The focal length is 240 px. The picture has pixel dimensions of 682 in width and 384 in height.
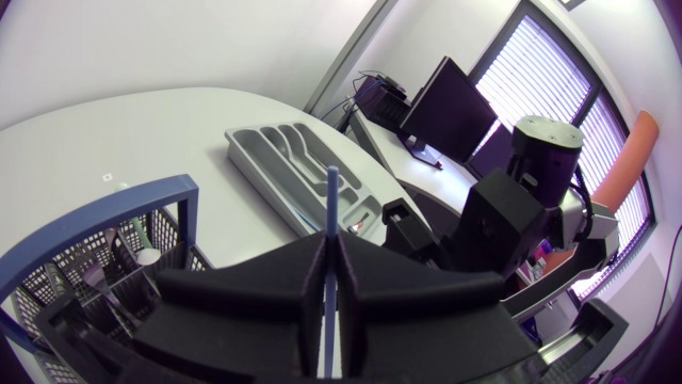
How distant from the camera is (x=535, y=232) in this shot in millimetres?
101

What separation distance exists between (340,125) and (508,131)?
3.899ft

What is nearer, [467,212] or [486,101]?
[467,212]

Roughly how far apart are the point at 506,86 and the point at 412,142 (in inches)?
49.90

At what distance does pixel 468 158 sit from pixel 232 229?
157.6 cm

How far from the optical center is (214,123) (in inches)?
22.02

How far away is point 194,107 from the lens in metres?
0.556

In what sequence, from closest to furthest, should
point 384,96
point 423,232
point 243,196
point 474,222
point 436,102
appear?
1. point 474,222
2. point 423,232
3. point 243,196
4. point 436,102
5. point 384,96

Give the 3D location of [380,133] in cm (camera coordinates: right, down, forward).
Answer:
(27.1, -21.8, 127.8)

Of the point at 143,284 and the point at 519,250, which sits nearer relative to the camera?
the point at 519,250

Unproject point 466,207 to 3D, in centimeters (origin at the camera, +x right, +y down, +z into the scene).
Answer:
(8.0, 2.0, 12.7)

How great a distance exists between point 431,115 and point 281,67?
0.779 m

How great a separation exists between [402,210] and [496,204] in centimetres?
9.2

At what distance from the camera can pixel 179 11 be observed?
410mm

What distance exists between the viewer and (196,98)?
588mm

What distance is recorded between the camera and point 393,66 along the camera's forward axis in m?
1.964

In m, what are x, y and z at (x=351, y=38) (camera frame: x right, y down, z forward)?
(0.074, -0.495, 0.787)

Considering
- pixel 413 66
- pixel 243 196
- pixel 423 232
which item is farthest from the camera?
pixel 413 66

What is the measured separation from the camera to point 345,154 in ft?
2.749

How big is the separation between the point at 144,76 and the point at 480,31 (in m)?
2.332

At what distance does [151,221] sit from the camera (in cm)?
22.9

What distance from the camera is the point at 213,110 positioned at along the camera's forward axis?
59.6 centimetres
